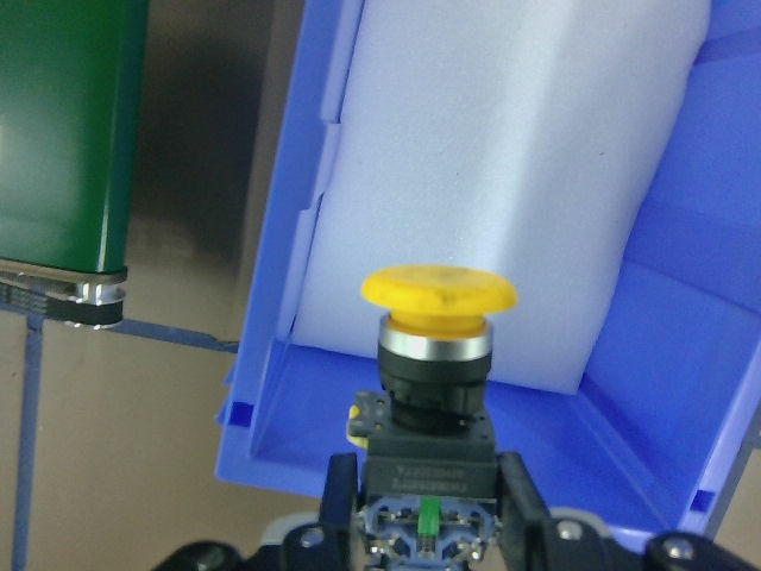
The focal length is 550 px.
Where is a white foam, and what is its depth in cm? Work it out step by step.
Pixel: (505, 125)
Opposite edges: (340, 136), (640, 202)
Apparent size = √((640 − 340)² + (202 − 136)²) = 307 px
Actual size ≈ 16.9 cm
Depth = focal length × actual size / apparent size = 550 × 16.9 / 307 = 30.3 cm
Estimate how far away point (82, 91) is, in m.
0.240
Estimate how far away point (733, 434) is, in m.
0.230
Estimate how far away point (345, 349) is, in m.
0.322
